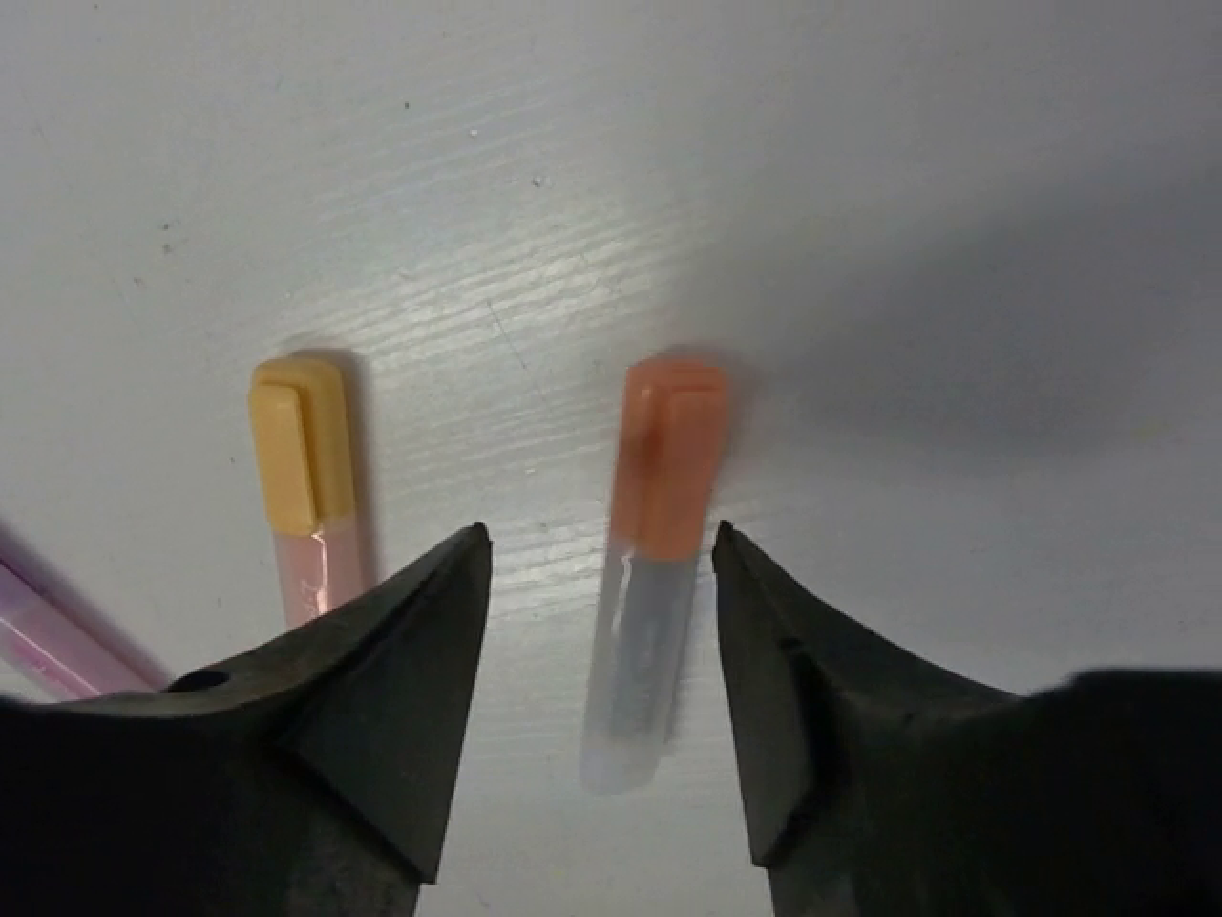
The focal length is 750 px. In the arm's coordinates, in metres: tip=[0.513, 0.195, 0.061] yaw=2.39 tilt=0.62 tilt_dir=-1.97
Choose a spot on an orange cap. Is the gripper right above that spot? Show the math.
Orange cap: pixel (676, 400)
Where the gripper would land: (637, 493)
Error right in the picture ≈ 0.010 m
Error up in the picture ≈ 0.023 m
Picture right, in the arm's axes = (cos(yaw), sin(yaw)) = (cos(2.39), sin(2.39)) = (-0.731, 0.683)
Picture up, in the arm's axes = (-sin(yaw), cos(yaw)) = (-0.683, -0.731)
Move = error right * picture right + error up * picture up = 0.010 * (-0.731, 0.683) + 0.023 * (-0.683, -0.731) = (-0.023, -0.010) m
Goal = tip + move = (0.513, 0.195) + (-0.023, -0.010) = (0.490, 0.185) m
Distance to move = sqrt((-0.023)^2 + (-0.010)^2) = 0.025 m
Lined up (within 0.02 m)? 0.025 >= 0.02, so no
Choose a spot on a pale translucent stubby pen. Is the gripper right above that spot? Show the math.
Pale translucent stubby pen: pixel (298, 405)
Where the gripper would land: (637, 493)
Error right in the picture ≈ -0.086 m
Error up in the picture ≈ 0.018 m
Picture right, in the arm's axes = (cos(yaw), sin(yaw)) = (cos(2.39), sin(2.39)) = (-0.731, 0.683)
Picture up, in the arm's axes = (-sin(yaw), cos(yaw)) = (-0.683, -0.731)
Move = error right * picture right + error up * picture up = -0.086 * (-0.731, 0.683) + 0.018 * (-0.683, -0.731) = (0.051, -0.072) m
Goal = tip + move = (0.513, 0.195) + (0.051, -0.072) = (0.564, 0.123) m
Distance to move = sqrt(0.051^2 + (-0.072)^2) = 0.088 m
Lined up (within 0.02 m)? 0.088 >= 0.02, so no
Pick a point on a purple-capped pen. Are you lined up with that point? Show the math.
Purple-capped pen: pixel (48, 648)
Where the gripper would land: (637, 493)
Error right in the picture ≈ -0.192 m
Error up in the picture ≈ -0.067 m
Picture right, in the arm's axes = (cos(yaw), sin(yaw)) = (cos(2.39), sin(2.39)) = (-0.731, 0.683)
Picture up, in the arm's axes = (-sin(yaw), cos(yaw)) = (-0.683, -0.731)
Move = error right * picture right + error up * picture up = -0.192 * (-0.731, 0.683) + (-0.067) * (-0.683, -0.731) = (0.186, -0.082) m
Goal = tip + move = (0.513, 0.195) + (0.186, -0.082) = (0.699, 0.113) m
Distance to move = sqrt(0.186^2 + (-0.082)^2) = 0.203 m
Lined up (within 0.02 m)? 0.203 >= 0.02, so no
